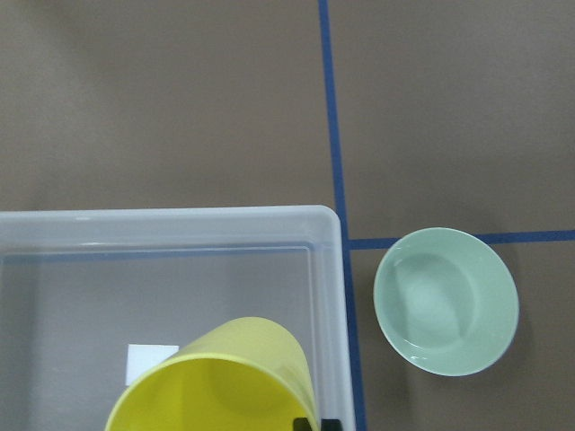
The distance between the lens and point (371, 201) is 15.1 in.
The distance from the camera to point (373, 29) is 16.2 in.
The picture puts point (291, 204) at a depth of 15.1 in.
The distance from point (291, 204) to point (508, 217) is 7.8 in.
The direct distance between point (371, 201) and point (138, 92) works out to 9.6 in.
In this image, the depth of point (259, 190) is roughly 15.2 in.
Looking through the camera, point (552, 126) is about 15.6 in away.
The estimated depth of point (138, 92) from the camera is 15.8 in.
